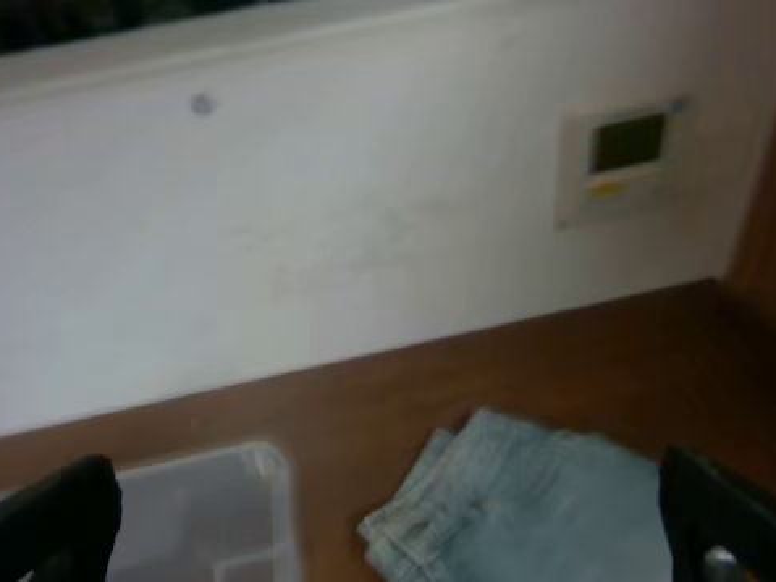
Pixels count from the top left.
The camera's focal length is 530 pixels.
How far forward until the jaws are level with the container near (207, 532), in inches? 9.5
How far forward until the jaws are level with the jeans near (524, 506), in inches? 9.9
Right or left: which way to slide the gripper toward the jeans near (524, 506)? right
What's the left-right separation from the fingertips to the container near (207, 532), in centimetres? left: 13.5
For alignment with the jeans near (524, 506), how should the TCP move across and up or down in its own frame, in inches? right: 5.1, then down: 10.8
